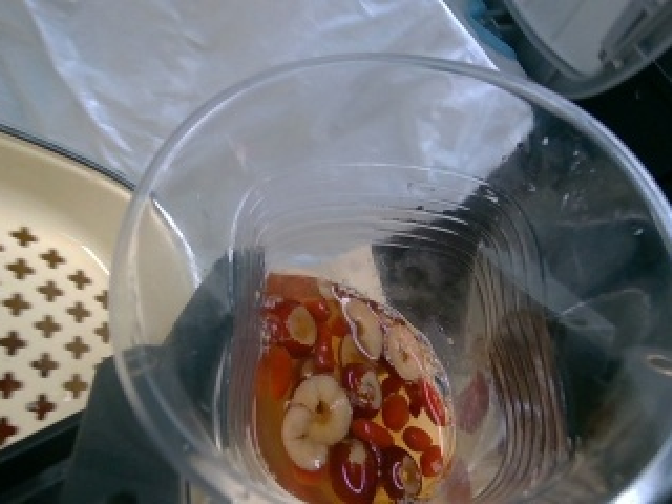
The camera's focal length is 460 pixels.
In camera coordinates, the point at (236, 61) has a depth of sixteen centimetres.
Looking through the camera, the point at (66, 358) is about fourteen centimetres away.
Looking through the camera, the point at (532, 51) is about twenty-seven centimetres away.
Between the point at (78, 89) and the point at (38, 332), the nearer to the camera turns out to be the point at (38, 332).
The depth of the point at (82, 196) is sixteen centimetres.
The depth of the point at (605, 38) is twenty-three centimetres.
A string stretched from the point at (82, 196) to the point at (78, 89) would measure five centimetres.
